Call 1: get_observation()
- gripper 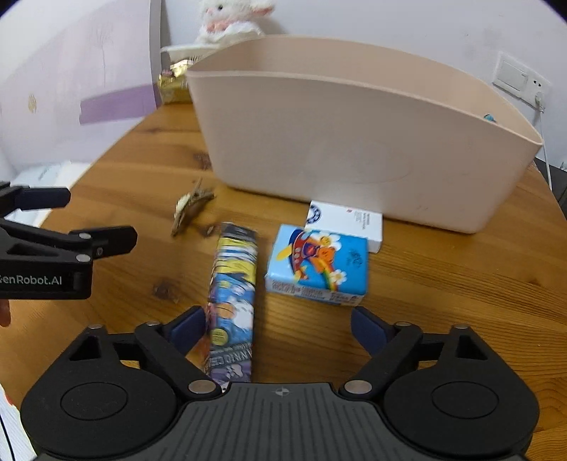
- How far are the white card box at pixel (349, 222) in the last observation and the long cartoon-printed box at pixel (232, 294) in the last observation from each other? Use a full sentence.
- The straight-line distance between the white card box at pixel (349, 222) in the last observation and the long cartoon-printed box at pixel (232, 294) in the last observation is 10.5 centimeters.
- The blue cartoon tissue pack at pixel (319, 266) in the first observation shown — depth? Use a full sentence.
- Seen from the camera, the blue cartoon tissue pack at pixel (319, 266) in the first observation shown lies at a depth of 16.9 centimeters.
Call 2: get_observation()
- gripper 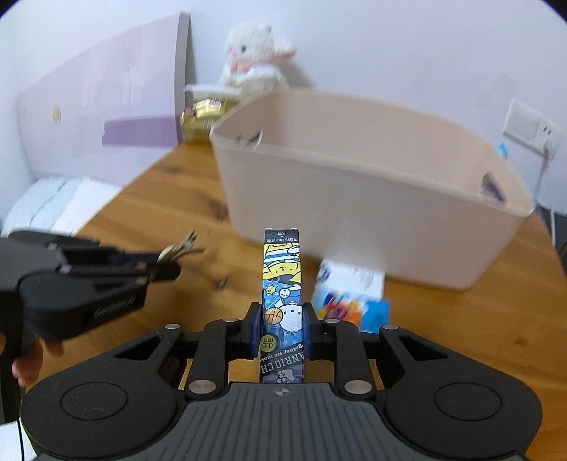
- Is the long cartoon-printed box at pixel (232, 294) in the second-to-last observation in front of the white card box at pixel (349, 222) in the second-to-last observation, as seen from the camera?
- Yes.
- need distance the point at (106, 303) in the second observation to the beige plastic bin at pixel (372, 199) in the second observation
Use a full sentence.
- The point at (106, 303) in the second observation and the beige plastic bin at pixel (372, 199) in the second observation are 17.5 centimeters apart.
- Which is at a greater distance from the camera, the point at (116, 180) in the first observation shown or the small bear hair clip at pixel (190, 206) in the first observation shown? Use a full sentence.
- Out of the point at (116, 180) in the first observation shown and the small bear hair clip at pixel (190, 206) in the first observation shown, the one further from the camera is the point at (116, 180) in the first observation shown.
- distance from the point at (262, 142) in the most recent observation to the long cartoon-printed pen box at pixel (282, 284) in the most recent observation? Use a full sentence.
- The real-world distance between the point at (262, 142) in the most recent observation and the long cartoon-printed pen box at pixel (282, 284) in the most recent observation is approximately 24.3 centimeters.
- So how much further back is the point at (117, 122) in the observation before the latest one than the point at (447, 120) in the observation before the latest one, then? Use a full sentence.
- From the viewpoint, the point at (117, 122) in the observation before the latest one is farther than the point at (447, 120) in the observation before the latest one by approximately 46.8 centimeters.
